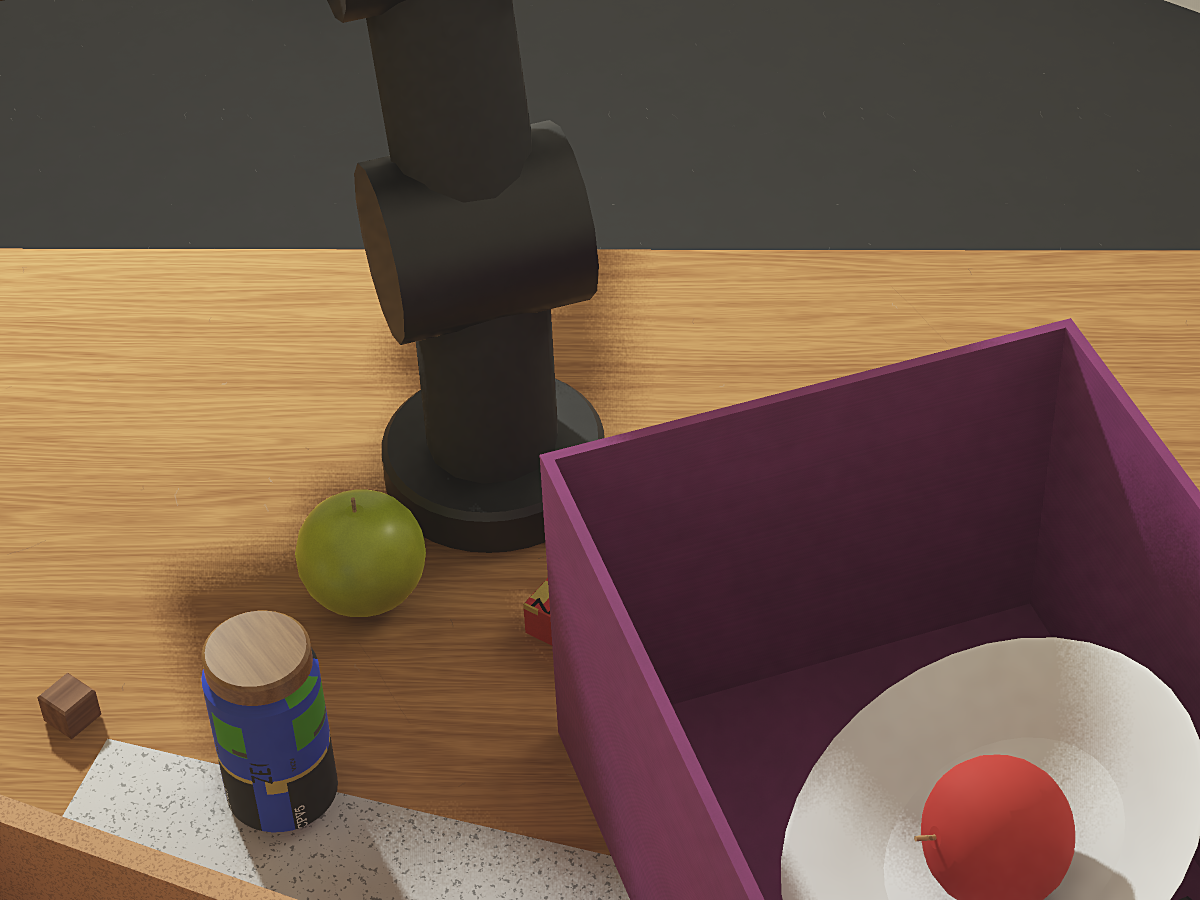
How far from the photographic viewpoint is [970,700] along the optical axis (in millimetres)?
1238

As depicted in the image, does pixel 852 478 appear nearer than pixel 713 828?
No

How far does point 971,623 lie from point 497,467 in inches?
11.82

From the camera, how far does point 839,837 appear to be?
4.007 feet

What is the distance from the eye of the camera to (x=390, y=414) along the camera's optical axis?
1621 millimetres

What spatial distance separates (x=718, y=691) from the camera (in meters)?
1.44

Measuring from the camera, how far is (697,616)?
138.5 cm

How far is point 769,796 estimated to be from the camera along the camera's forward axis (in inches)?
54.29

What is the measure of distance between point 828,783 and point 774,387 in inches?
17.39

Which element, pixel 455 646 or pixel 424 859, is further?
pixel 455 646

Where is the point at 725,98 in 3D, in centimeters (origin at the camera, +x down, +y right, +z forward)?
(-45.6, 16.3, 322.2)

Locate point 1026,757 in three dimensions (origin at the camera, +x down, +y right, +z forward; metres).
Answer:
(0.150, 0.208, 1.209)

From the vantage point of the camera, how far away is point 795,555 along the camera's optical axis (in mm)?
1378

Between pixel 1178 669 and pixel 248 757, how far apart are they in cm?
49.3

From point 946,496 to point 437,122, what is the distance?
35.1 cm

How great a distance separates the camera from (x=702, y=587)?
137.0 centimetres

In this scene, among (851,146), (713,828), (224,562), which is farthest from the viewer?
(851,146)

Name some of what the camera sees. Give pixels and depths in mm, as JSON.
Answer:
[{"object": "cube", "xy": [69, 705], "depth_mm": 1417}]
